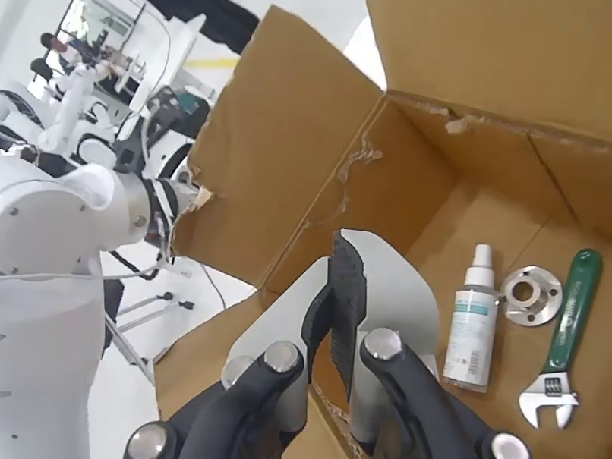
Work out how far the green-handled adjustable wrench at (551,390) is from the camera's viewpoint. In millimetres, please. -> The distance from the camera to the green-handled adjustable wrench at (551,390) is 285 millimetres.
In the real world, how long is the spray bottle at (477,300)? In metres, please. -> Taking its longest dimension, the spray bottle at (477,300) measures about 0.135 metres.
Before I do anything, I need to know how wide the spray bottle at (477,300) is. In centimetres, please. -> The real width of the spray bottle at (477,300) is roughly 3.8 centimetres.
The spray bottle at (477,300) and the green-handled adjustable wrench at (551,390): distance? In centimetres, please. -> The real-world distance between the spray bottle at (477,300) and the green-handled adjustable wrench at (551,390) is approximately 9.2 centimetres.
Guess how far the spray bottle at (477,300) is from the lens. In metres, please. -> In camera coordinates, the spray bottle at (477,300) has a depth of 0.328 metres.
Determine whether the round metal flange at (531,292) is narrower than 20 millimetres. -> No.
